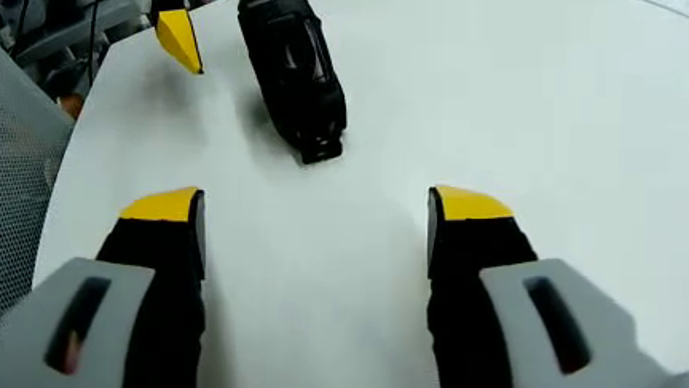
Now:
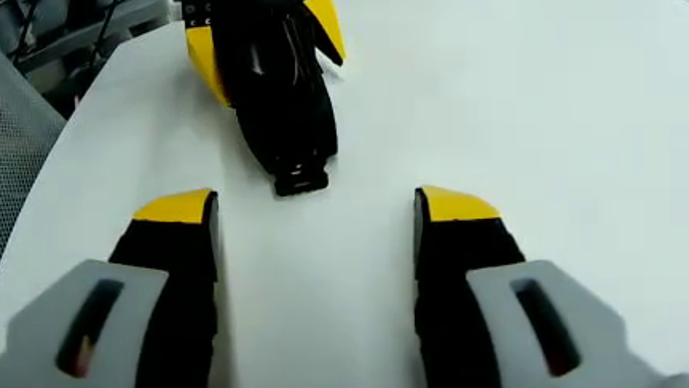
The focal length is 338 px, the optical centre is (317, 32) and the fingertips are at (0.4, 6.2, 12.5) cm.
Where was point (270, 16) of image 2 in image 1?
[278, 22]
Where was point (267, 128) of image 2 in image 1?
[290, 115]
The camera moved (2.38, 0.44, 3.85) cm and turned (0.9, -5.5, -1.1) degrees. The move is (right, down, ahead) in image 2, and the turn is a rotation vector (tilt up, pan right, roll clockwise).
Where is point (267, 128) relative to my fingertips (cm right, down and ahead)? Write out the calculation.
In image 1: (290, 115)
Lens distortion: small
Without the rotation = (290, 115) rotated by (-0.9, 5.5, 1.1) degrees = (321, 120)
Disparity in x = 321 - 267 = 54 px
Pixels from centre = 321 - 317 = 4 px
Depth = (focal length * move right - pixels from centre * move ahead) / disparity = (338 * 2.38 - 4 * 3.85) / 54 = (804.44 - 15.4) / 54 = 789.04 / 54 = 14.6 cm
Right of the camera ~ -2.3 cm
Down from the camera ~ 4.3 cm
From the fingertips = (right, down, depth) - fingertips = (-2.3, 4.3, 14.6) - (0.4, 6.2, 12.5) = (-2.7, -1.9, 2.1) cm
Is that point where the fingertips would close? no
